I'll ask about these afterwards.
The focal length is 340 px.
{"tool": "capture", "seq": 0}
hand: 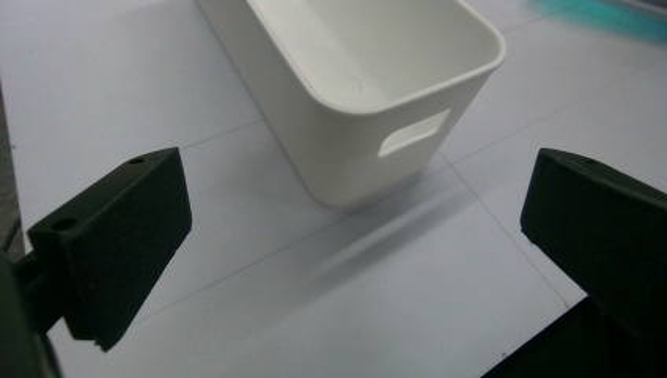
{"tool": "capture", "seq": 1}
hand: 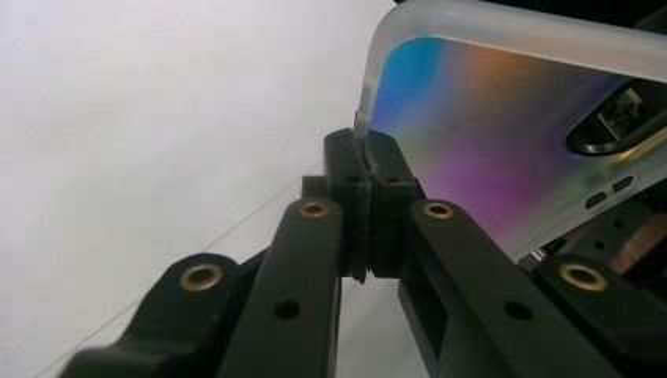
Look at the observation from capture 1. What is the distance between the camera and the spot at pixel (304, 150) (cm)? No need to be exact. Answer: 30 centimetres.
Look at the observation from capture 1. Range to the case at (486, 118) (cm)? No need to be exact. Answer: Close to 12 centimetres.
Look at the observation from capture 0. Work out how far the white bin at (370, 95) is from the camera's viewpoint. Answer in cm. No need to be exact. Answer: 26 centimetres, roughly.
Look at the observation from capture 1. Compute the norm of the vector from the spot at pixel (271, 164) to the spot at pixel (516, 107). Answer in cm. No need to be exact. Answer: Best guess: 20 centimetres.
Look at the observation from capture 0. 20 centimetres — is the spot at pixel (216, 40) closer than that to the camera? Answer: No.
